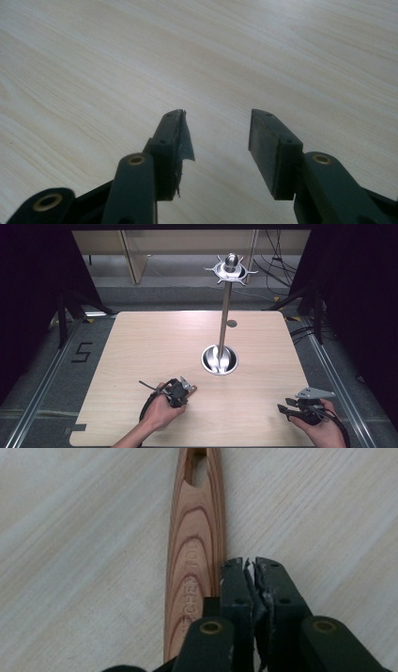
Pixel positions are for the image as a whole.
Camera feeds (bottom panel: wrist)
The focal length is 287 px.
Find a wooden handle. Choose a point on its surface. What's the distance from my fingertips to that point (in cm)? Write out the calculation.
Where the fingertips would meet: at (251, 580), depth ≈ 11.4 cm
Wooden handle: at (194, 535), depth ≈ 11.0 cm
Forward = object depth - fingertip depth = 11.0 - 11.4 = -0.4 cm
Right of the fingertips ≈ -2.2 cm
Down from the fingertips ≈ -1.7 cm
Distance = sqrt(forward^2 + right^2 + down^2) = sqrt((-0.4)^2 + (-2.2)^2 + (-1.7)^2) = 2.8 cm
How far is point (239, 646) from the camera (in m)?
0.074
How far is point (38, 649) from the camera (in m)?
0.125
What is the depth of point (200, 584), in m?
0.102
